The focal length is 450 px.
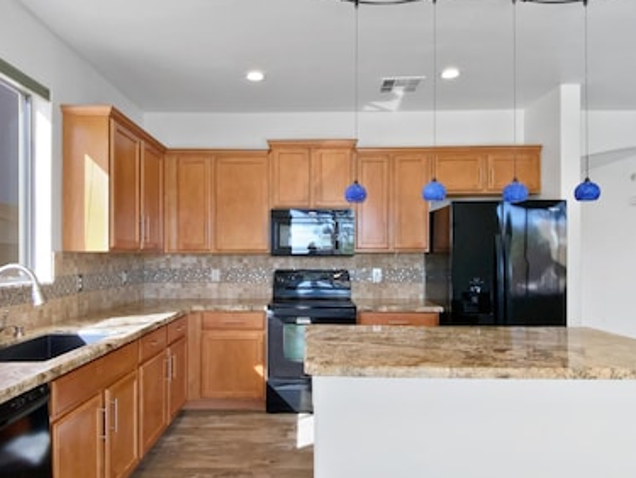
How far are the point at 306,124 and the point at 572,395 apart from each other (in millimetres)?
3392

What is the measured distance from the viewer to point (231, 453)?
3064mm

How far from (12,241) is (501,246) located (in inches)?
137

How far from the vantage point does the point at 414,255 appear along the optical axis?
4.55 metres

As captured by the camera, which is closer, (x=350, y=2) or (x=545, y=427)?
(x=545, y=427)

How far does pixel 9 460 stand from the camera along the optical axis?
1.53 meters

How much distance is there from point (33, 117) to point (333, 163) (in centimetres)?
240

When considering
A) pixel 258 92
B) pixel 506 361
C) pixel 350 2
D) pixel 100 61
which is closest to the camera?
pixel 506 361

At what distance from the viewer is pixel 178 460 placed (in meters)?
2.96

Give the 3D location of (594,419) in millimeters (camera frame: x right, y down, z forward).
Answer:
(1221, 799, 2048)

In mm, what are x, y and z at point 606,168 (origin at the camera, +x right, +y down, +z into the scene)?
(3519, -864, 5640)

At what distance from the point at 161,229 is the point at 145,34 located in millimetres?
1831

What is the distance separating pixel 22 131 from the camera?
9.27ft

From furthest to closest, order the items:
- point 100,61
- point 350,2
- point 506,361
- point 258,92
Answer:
point 258,92 → point 100,61 → point 350,2 → point 506,361

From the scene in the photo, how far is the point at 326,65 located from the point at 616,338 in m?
2.56

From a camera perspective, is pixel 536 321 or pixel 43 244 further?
pixel 536 321

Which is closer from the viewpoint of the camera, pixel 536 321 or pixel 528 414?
pixel 528 414

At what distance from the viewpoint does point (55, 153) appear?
296 centimetres

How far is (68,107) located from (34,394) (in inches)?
81.8

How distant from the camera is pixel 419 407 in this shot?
2042 millimetres

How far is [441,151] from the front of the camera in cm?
427

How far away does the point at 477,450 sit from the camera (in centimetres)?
204

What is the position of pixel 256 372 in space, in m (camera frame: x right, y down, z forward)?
(-0.53, 1.15, 3.92)
